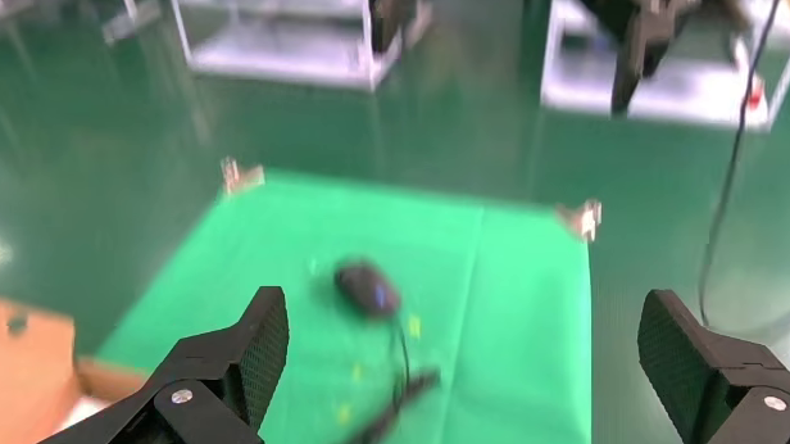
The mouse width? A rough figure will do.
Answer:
6 cm
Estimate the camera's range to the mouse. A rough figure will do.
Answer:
68 cm
